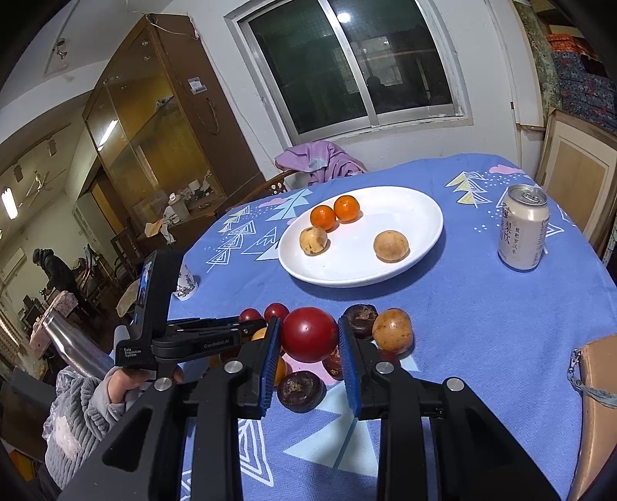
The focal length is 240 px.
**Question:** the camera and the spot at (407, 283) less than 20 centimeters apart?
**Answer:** No.

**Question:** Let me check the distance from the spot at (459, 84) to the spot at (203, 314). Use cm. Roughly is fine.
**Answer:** 155 centimeters.

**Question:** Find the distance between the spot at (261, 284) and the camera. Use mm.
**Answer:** 379 millimeters.

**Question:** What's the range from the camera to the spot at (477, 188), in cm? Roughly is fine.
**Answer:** 35 centimeters.

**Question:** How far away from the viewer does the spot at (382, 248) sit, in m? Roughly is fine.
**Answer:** 0.29 meters.

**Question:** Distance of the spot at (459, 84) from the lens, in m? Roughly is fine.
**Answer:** 0.83 meters.

